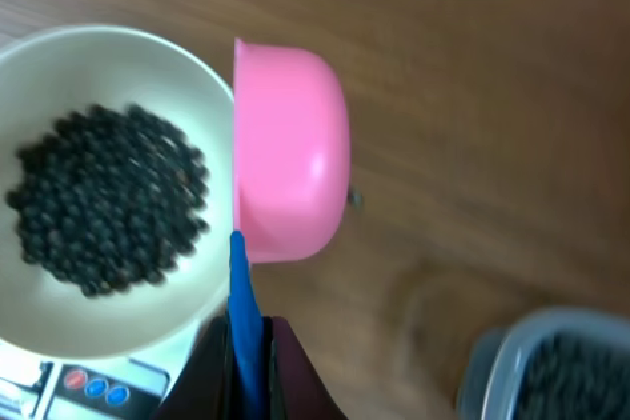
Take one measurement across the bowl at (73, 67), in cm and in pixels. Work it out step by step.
Actual size ≈ 16.4 cm
Edges: (73, 27), (73, 359)
Size in pixels = 359 - 27 = 332 px
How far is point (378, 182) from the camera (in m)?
0.329
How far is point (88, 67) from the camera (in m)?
0.245
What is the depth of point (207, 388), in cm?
6.3
